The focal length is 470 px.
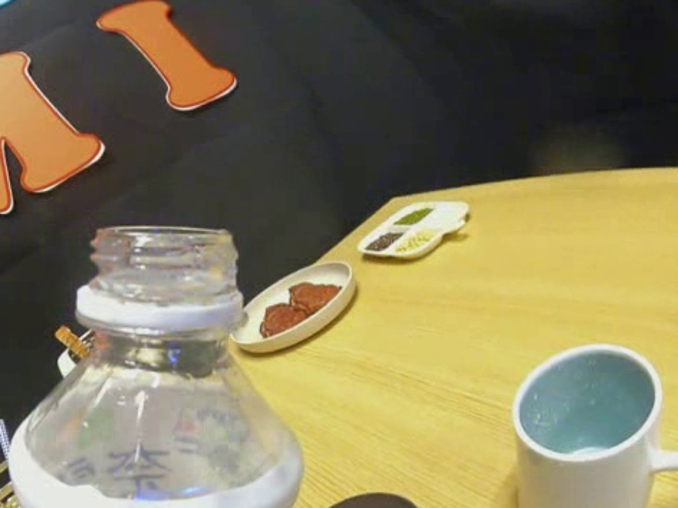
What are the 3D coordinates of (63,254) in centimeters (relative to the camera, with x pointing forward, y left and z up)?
(63.4, 41.3, 1.2)

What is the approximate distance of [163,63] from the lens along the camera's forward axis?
2.624 feet

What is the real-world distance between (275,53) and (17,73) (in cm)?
52.8

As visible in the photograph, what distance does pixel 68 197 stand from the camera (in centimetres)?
65.3

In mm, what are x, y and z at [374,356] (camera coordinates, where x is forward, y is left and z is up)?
(499, -41, -122)

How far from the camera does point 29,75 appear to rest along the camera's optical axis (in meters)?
0.645

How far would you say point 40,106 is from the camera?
64.9 centimetres

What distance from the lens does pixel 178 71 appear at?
32.13 inches

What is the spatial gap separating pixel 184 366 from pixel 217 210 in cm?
75.3

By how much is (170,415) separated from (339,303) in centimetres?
54.6

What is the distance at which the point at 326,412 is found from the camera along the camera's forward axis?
432 mm

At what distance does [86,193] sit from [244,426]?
0.715 meters

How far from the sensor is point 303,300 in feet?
2.194

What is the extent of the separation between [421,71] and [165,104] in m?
0.745

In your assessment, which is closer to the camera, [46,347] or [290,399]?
[290,399]

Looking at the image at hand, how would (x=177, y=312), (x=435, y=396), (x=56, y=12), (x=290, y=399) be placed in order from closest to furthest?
(x=177, y=312), (x=435, y=396), (x=290, y=399), (x=56, y=12)

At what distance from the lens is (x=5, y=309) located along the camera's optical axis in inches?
22.30

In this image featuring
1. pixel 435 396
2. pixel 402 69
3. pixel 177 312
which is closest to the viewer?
pixel 177 312

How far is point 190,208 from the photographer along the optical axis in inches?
30.38

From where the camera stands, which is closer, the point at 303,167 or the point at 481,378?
the point at 481,378

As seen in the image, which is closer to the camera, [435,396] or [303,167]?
[435,396]

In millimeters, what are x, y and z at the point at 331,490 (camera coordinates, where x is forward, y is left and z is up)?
(332, -7, -208)

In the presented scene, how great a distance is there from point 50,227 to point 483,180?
106.0cm
